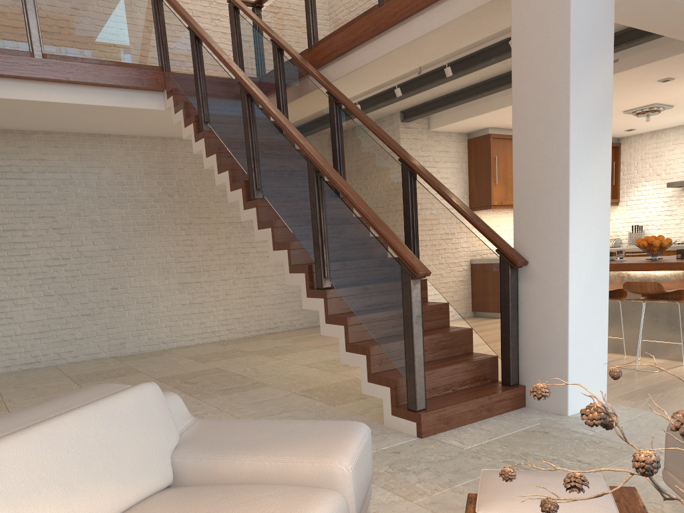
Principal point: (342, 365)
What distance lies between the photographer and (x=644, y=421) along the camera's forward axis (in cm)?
371

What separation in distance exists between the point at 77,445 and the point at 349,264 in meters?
2.64

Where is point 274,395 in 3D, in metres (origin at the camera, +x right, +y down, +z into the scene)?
(-0.59, 0.26, 5.10)

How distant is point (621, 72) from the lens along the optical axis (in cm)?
605

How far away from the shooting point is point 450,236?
4.48 meters

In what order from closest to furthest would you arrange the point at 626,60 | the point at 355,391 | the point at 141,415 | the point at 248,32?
the point at 141,415
the point at 355,391
the point at 626,60
the point at 248,32

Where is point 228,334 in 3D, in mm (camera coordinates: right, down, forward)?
(-1699, -451, 8739)

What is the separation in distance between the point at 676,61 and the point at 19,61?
6427 mm

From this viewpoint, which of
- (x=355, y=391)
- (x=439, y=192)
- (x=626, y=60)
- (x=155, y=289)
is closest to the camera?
(x=439, y=192)

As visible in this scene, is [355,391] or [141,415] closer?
[141,415]

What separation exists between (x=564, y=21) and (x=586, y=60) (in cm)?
27

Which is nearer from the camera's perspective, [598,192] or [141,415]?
[141,415]

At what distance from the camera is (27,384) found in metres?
6.36

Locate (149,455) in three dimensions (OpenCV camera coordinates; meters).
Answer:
(-0.69, 0.32, 2.09)

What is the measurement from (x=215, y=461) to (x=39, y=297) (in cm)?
621

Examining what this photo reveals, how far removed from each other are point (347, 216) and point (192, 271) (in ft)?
15.8

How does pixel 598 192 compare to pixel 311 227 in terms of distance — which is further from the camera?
pixel 311 227

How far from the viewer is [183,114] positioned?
606cm

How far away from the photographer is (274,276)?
9049 millimetres

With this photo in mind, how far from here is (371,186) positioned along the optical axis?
5.18m

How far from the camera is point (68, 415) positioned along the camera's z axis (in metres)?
1.83

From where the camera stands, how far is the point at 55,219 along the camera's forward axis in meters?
7.27

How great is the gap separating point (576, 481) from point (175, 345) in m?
7.83
